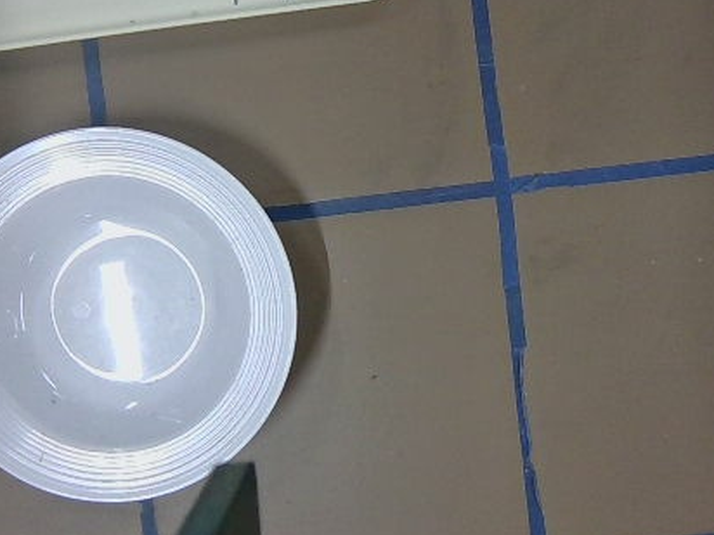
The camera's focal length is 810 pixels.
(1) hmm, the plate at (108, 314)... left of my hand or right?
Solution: left
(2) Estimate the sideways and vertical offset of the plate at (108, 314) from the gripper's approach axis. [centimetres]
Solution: 21.8 centimeters to the left and 6.0 centimeters down
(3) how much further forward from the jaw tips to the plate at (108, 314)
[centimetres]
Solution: 33.5 centimeters
